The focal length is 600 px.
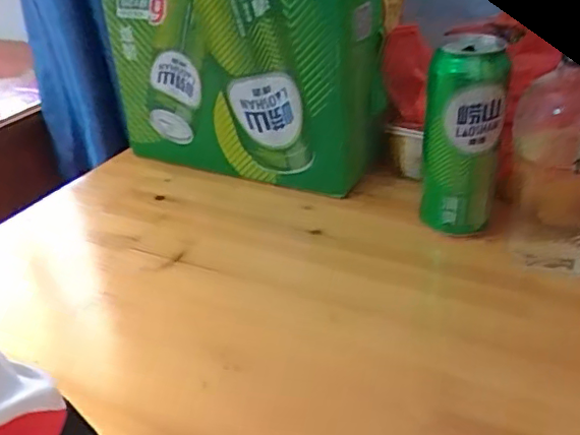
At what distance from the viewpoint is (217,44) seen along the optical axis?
634mm

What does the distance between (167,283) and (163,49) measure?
263 millimetres

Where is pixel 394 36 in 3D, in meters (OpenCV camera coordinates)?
(0.108, -0.188, 0.625)

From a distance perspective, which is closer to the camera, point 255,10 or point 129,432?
point 129,432

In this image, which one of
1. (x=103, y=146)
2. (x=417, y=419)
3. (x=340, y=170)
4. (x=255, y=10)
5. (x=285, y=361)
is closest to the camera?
(x=417, y=419)

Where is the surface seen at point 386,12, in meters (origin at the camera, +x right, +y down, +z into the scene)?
(0.101, -0.216, 0.635)

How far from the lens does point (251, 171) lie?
663mm

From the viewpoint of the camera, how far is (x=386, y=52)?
640 millimetres

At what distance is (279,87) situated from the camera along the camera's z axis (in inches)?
23.03

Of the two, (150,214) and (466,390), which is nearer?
(466,390)

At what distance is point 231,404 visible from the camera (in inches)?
15.26

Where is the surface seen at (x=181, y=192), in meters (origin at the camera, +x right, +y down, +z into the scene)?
(-0.117, -0.027, 0.649)

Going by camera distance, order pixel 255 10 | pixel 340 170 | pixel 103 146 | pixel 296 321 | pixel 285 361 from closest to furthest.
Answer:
pixel 285 361
pixel 296 321
pixel 255 10
pixel 340 170
pixel 103 146

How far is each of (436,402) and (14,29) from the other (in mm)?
1108

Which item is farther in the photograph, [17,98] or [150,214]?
[17,98]

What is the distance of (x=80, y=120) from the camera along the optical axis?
2.923 ft

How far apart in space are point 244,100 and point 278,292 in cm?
22.2

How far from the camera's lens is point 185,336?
1.469 ft

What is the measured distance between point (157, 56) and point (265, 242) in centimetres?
24.7

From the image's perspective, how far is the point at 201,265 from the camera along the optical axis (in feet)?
1.743

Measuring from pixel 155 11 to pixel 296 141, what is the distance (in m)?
0.199

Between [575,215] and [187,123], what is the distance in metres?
0.407

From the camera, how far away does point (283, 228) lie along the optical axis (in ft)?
1.905
